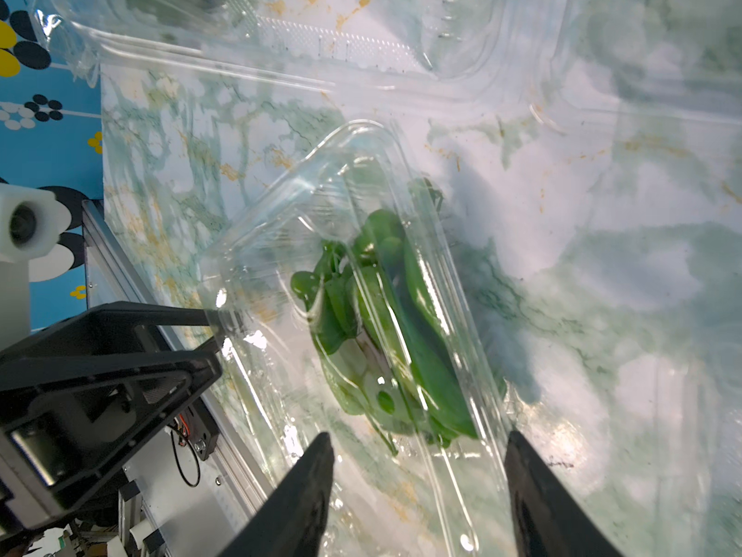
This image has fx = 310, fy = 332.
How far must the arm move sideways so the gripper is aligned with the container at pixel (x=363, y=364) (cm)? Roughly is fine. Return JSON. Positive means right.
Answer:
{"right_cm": -2}
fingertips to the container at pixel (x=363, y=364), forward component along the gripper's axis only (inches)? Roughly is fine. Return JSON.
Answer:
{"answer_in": 2}
